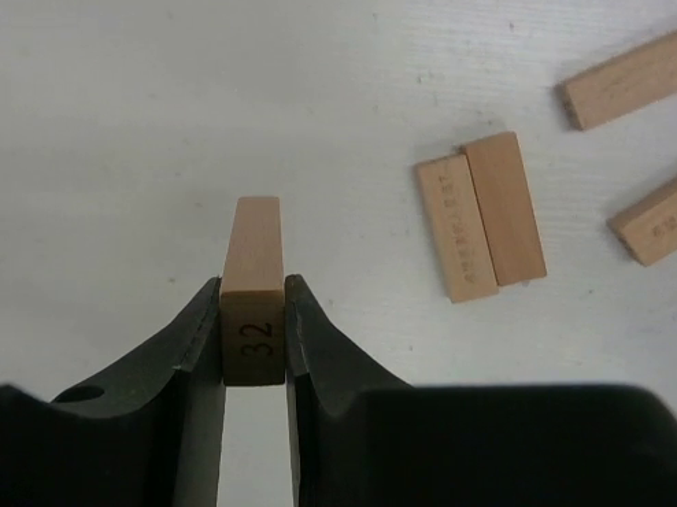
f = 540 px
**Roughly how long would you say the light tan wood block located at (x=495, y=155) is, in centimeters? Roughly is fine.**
Approx. 7 centimeters.

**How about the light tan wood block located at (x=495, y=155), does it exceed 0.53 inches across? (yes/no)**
Yes.

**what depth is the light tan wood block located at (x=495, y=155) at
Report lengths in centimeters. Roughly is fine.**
Approx. 26 centimeters.

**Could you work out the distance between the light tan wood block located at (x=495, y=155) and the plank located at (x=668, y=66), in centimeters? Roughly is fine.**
Approx. 8 centimeters.

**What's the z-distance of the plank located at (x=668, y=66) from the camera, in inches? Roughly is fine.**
Approx. 10 inches.

